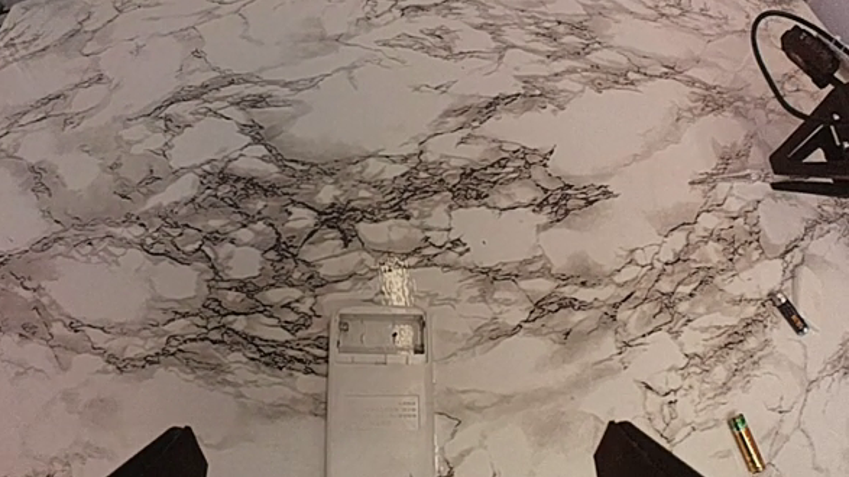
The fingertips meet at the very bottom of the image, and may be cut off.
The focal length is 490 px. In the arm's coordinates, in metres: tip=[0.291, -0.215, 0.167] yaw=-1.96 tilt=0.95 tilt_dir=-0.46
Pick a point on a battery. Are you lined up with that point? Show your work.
Battery: at (741, 431)
Going straight down, the gripper lands at: (372, 464)
Error right in the image ≈ 0.237 m
Error up in the image ≈ -0.008 m, after correcting for the viewing angle (in raw pixels, the point is above the landing spot)
Image right, in the arm's axes = (cos(yaw), sin(yaw)) = (cos(-1.96), sin(-1.96)) = (-0.379, -0.925)
Image up, in the arm's axes = (-sin(yaw), cos(yaw)) = (0.925, -0.379)
Move = error right * image right + error up * image up = 0.237 * (-0.379, -0.925) + (-0.008) * (0.925, -0.379) = (-0.097, -0.216) m
New position = tip + move = (0.291, -0.215) + (-0.097, -0.216) = (0.194, -0.431) m
Length of the move = sqrt((-0.097)^2 + (-0.216)^2) = 0.237 m
Lined up (within 0.02 m)? 0.237 >= 0.02, so no
